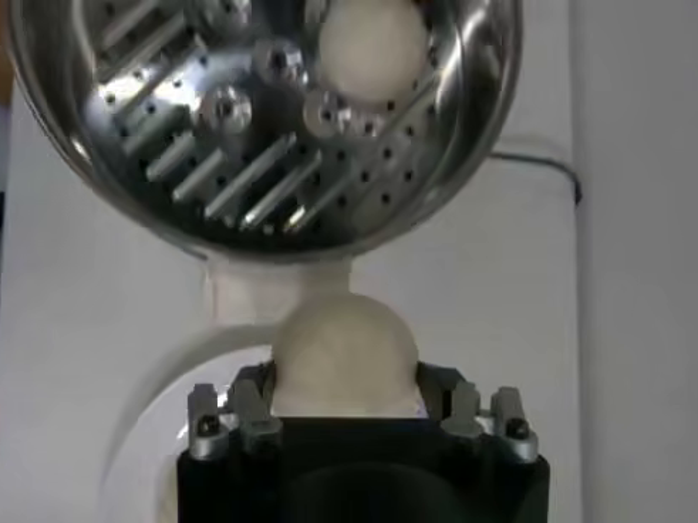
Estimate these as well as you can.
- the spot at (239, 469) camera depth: 5 inches.
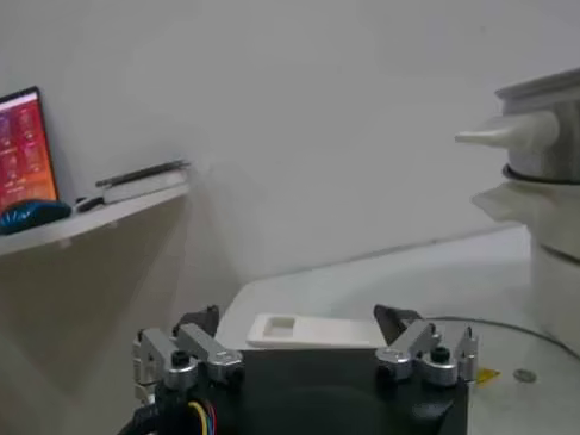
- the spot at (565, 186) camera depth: 10 inches.
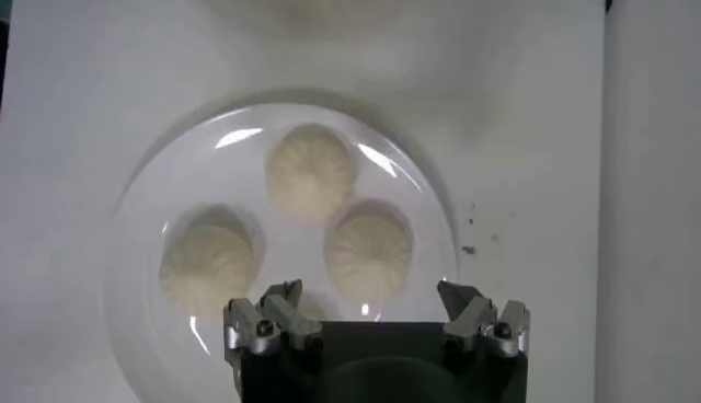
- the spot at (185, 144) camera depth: 12 inches.
